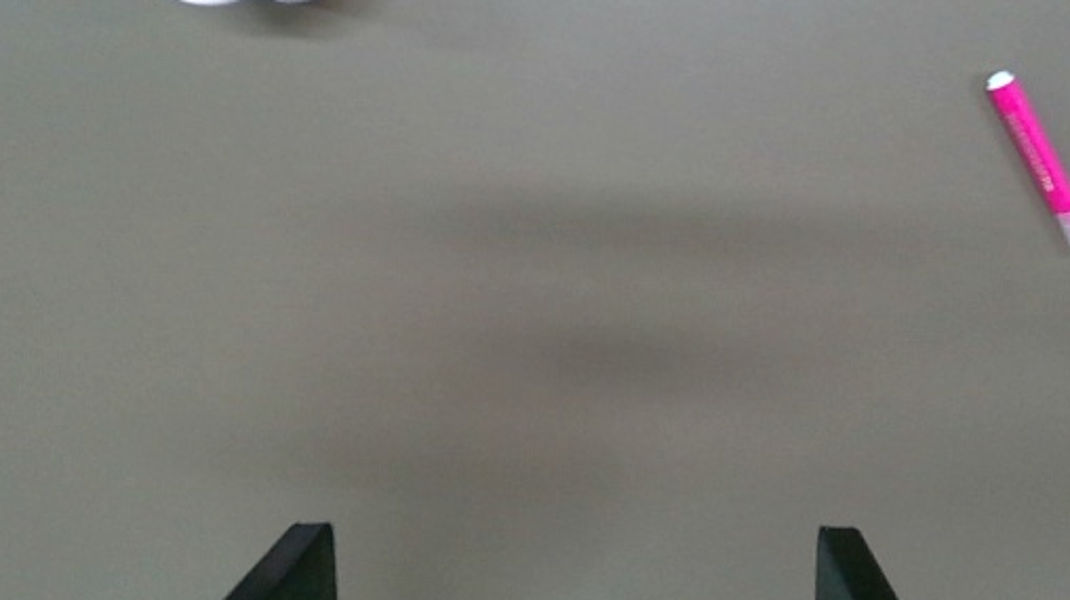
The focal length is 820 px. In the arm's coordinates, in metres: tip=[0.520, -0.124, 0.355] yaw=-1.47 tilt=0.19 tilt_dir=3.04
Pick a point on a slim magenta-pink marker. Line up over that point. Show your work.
Slim magenta-pink marker: at (1018, 116)
Going straight down, the gripper lands at: (634, 180)
Error right in the picture ≈ 0.233 m
Error up in the picture ≈ 0.037 m
Picture right, in the arm's axes = (cos(yaw), sin(yaw)) = (cos(-1.47), sin(-1.47)) = (0.101, -0.995)
Picture up, in the arm's axes = (-sin(yaw), cos(yaw)) = (0.995, 0.101)
Move = error right × picture right + error up × picture up = 0.233 × (0.101, -0.995) + 0.037 × (0.995, 0.101) = (0.060, -0.228) m
Goal = tip + move = (0.520, -0.124) + (0.060, -0.228) = (0.580, -0.352) m
Distance to move = √(0.060² + (-0.228)²) = 0.236 m
Lined up already (within 0.02 m)? 0.236 ≥ 0.02, so no
